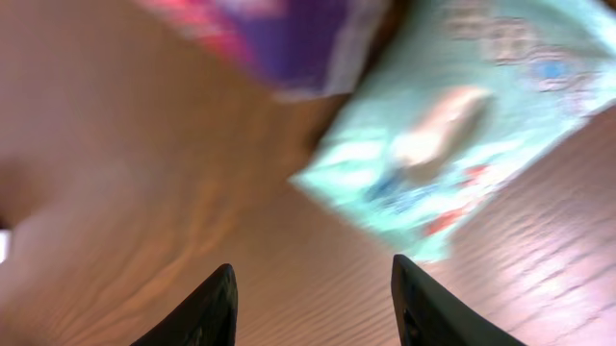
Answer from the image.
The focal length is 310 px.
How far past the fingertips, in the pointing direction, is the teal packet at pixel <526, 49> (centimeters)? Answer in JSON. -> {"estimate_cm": 5.6}
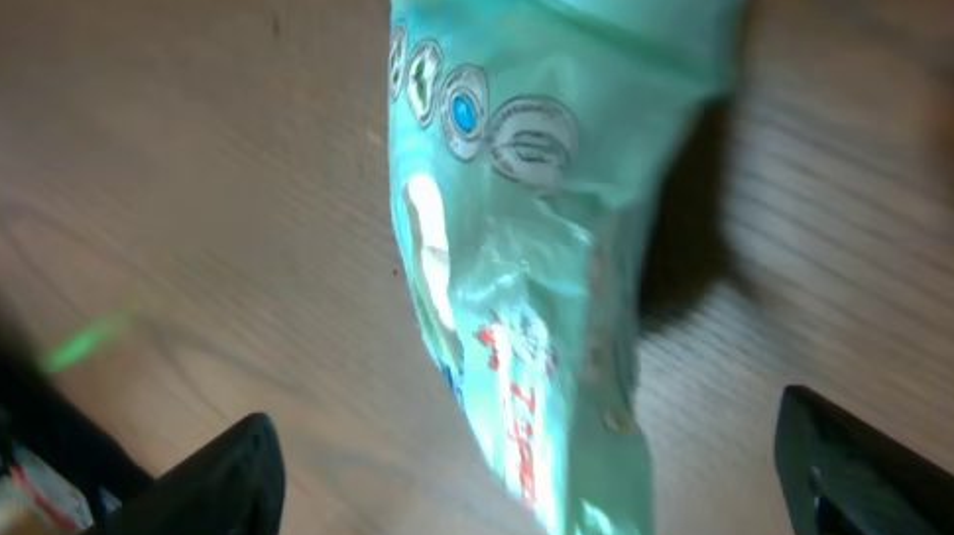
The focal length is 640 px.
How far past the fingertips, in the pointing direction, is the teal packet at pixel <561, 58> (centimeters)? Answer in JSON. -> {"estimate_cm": 2.5}
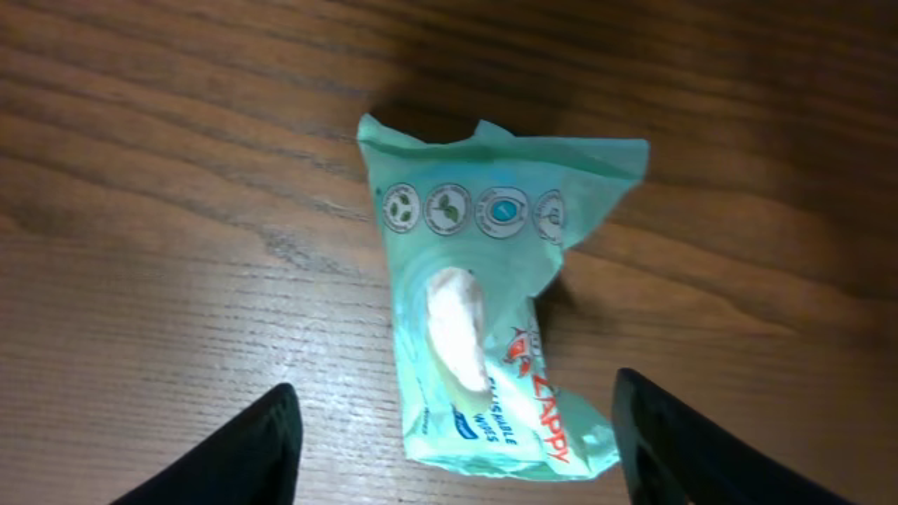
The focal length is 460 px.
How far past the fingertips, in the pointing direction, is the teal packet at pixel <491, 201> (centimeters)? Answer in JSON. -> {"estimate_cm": 3.9}
